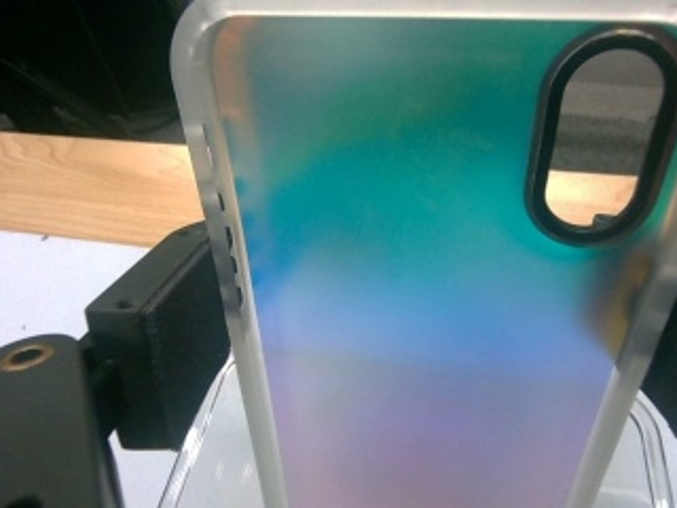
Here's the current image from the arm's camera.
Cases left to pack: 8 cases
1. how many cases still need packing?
There are 8 cases left to pack.
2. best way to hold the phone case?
Grip the side edges gently.
3. Pick the nearer of the case at <428, 295> and the spot at <157, 193>.
the case at <428, 295>
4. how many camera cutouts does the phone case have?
The case has one camera cutout.
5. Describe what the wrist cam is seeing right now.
A translucent phone case with a teal, blue and purple sheen fills most of the view, with black gripper parts at the left edge. Behind it are a white surface, a strip of light wood and a dark area at the top left. Some clear plastic with a curved edge shows near the bottom.
6. Depth estimate for the spot at <1, 81>, please. Measure in centimeters.
126.6 cm
